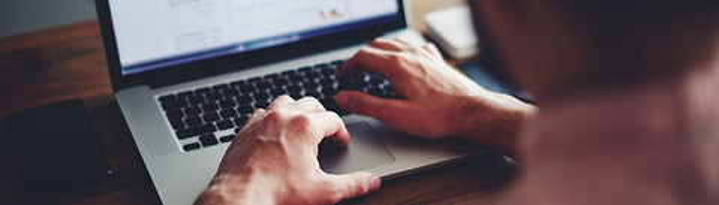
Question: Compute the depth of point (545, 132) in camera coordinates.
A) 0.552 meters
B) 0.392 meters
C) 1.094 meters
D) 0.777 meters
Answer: A) 0.552 meters

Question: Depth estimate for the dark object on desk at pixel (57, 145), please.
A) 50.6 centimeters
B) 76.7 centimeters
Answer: B) 76.7 centimeters

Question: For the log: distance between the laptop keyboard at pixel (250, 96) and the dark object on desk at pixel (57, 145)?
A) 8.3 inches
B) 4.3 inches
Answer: A) 8.3 inches

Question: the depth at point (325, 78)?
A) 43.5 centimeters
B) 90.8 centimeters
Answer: B) 90.8 centimeters

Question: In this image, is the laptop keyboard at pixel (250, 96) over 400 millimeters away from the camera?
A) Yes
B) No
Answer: A) Yes

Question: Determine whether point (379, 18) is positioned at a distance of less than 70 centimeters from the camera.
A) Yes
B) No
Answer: B) No

